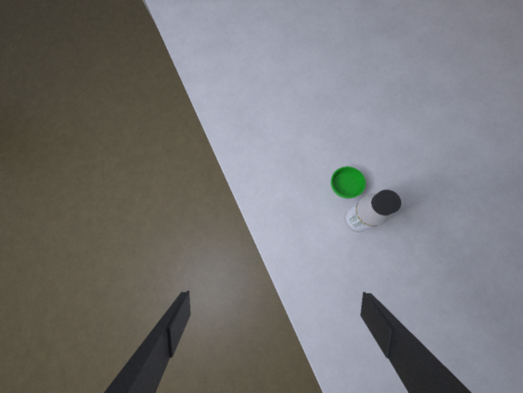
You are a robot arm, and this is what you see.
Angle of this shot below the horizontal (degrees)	72
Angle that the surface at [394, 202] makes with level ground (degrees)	0
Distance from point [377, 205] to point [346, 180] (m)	0.14
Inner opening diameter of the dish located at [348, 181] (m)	0.05
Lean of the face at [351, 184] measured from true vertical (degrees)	90
